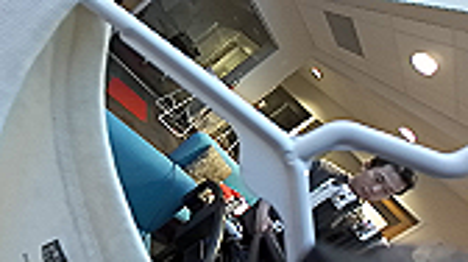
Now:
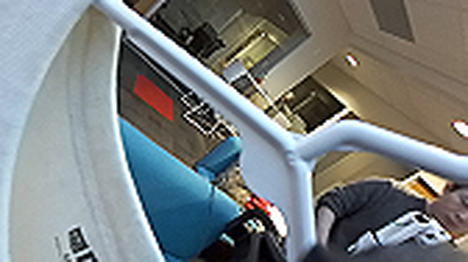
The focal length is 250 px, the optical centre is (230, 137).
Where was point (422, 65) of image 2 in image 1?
[372, 78]
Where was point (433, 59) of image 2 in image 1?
[380, 73]
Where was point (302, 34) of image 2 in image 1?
[271, 47]
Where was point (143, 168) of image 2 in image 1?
[114, 147]
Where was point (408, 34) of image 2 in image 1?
[359, 51]
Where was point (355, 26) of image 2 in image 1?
[318, 42]
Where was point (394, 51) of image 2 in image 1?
[350, 65]
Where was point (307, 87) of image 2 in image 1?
[278, 97]
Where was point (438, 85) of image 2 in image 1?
[385, 95]
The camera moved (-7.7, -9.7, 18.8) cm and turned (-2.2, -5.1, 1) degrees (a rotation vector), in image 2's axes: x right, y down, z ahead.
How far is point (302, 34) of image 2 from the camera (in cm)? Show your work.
In image 1: (271, 47)
Lens distortion: small
Corrected for the turn = (271, 47) rotated by (2.2, 5.1, -1) degrees = (293, 33)
Disparity in x = 293 - 302 = -9 px, too small to triangulate
Depth by eye ≈ 366.5 cm
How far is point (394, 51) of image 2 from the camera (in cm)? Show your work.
In image 1: (350, 65)
Lens distortion: small
Corrected for the turn = (350, 65) rotated by (2.2, 5.1, -1) degrees = (379, 48)
Disparity in x = 379 - 394 = -15 px
Pixels from centre = 379 - 230 = 149 px
Depth = (focal length × move right - pixels from centre × move ahead) / disparity = (250 × (-7.7) - 149 × 18.8) / (-15) = (-1925 - 2801.2) / (-15) = -4726.2 / (-15) = 315.1 cm
